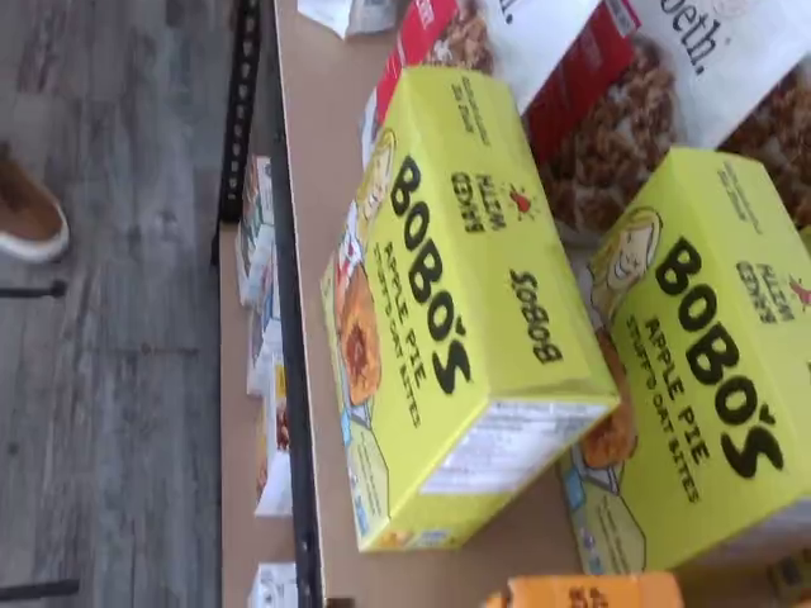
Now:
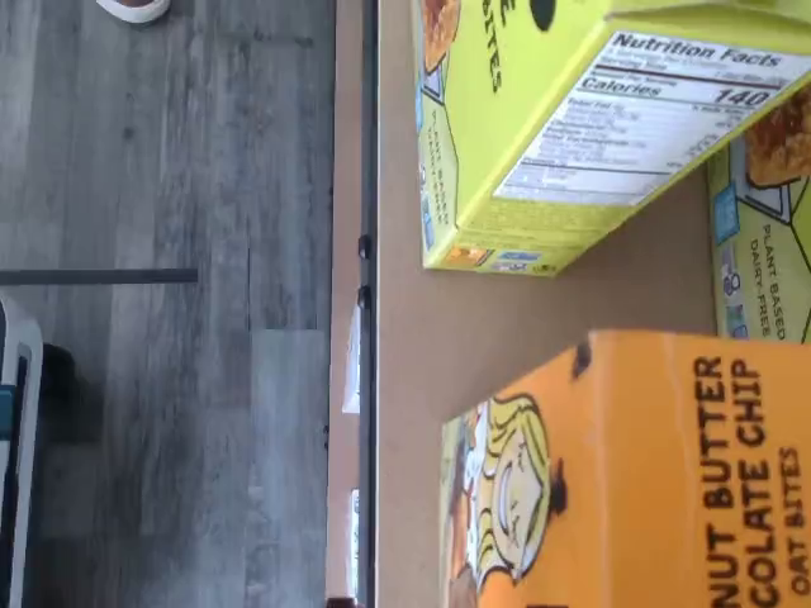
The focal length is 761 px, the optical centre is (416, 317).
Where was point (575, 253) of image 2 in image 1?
[475, 528]
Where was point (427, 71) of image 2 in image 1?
[353, 404]
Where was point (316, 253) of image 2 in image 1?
[203, 550]
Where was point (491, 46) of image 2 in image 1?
[409, 397]
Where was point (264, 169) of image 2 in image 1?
[150, 470]
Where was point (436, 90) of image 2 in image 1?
[363, 419]
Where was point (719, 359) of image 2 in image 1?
[583, 589]
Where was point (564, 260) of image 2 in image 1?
[466, 534]
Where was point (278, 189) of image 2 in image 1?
[164, 489]
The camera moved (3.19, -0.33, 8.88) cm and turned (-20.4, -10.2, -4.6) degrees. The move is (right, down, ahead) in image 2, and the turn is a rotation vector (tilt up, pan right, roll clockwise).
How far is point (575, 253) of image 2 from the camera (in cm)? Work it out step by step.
Same point in image 1: (475, 528)
Lens distortion: small
With the camera's turn undone = (475, 528) rotated by (20.4, 10.2, 4.6) degrees = (605, 263)
Parallax in x = 605 - 575 = 30 px
Pixels from centre = 605 - 416 = 189 px
Depth = (focal length · move right - pixels from centre · move ahead) / parallax = (761 · 3.19 - 189 · 8.88) / 30 = (2427.59 - 1678.32) / 30 = 749.27 / 30 = 25.0 cm
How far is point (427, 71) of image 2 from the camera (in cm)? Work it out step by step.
Same point in image 1: (353, 404)
Lens distortion: small
With the camera's turn undone = (353, 404) rotated by (20.4, 10.2, 4.6) degrees = (495, 129)
Parallax in x = 495 - 427 = 68 px
Pixels from centre = 495 - 416 = 79 px
Depth = (focal length · move right - pixels from centre · move ahead) / parallax = (761 · 3.19 - 79 · 8.88) / 68 = (2427.59 - 701.52) / 68 = 1726.07 / 68 = 25.4 cm
